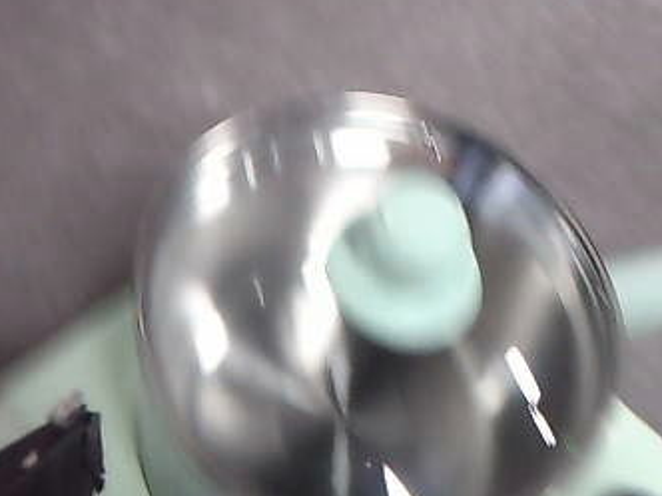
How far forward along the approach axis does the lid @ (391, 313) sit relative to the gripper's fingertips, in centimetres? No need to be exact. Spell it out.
Fourteen centimetres.

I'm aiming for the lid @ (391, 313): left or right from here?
Left.

